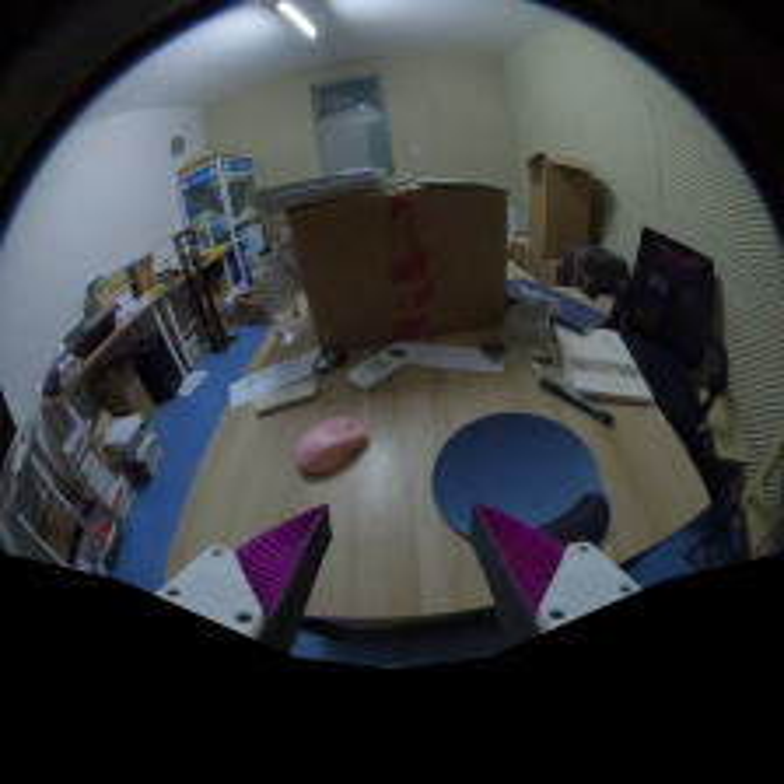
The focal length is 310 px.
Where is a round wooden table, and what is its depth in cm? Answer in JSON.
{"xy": [386, 491], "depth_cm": 36.7}
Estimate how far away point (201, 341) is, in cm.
245.5
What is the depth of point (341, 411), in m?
0.494
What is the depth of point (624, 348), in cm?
52.5
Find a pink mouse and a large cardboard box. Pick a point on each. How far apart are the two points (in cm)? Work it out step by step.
Pink mouse: pixel (334, 446), depth ~ 39.8 cm
Large cardboard box: pixel (397, 260), depth ~ 53.0 cm
Offset in the image plane ~ 32.5 cm
Depth offset = 53.0 - 39.8 = 13.2 cm
Total distance = sqrt(offset in the image plane**2 + depth offset**2) = sqrt(32.5**2 + 13.2**2) = 35.1 cm
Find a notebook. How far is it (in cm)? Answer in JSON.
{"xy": [603, 362], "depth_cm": 49.2}
